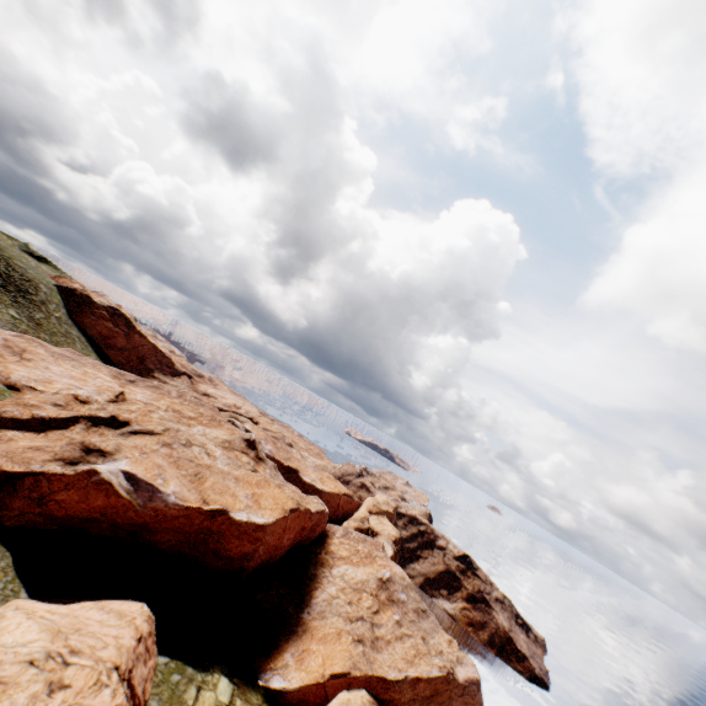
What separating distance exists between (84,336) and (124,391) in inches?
685

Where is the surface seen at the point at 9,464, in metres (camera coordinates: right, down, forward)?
(-23.42, 7.68, 26.95)

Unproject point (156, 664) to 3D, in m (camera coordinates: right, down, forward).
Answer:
(-12.95, 20.66, 25.64)

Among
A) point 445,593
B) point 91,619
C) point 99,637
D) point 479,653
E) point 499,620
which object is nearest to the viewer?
point 99,637

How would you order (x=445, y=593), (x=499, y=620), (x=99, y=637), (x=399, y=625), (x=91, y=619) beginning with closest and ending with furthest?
(x=99, y=637)
(x=91, y=619)
(x=399, y=625)
(x=499, y=620)
(x=445, y=593)

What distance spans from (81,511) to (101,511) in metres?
1.23

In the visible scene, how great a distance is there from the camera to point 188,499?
33655mm

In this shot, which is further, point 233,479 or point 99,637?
point 233,479

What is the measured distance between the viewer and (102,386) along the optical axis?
153 feet

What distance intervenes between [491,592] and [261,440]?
165 feet

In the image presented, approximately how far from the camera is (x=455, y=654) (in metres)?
39.8

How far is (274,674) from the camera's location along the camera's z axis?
105 ft

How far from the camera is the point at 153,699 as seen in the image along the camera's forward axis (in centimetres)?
2356

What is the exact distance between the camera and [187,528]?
1342 inches

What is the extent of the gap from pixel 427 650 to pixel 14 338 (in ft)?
180

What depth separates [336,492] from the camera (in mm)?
69994

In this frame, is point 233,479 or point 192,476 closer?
point 192,476

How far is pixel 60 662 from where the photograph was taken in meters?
18.4

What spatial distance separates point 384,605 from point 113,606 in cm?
3013

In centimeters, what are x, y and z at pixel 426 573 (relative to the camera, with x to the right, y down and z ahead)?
(1396, 4230, 7379)

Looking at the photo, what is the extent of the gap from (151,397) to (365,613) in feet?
131

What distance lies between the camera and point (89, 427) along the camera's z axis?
36777 millimetres
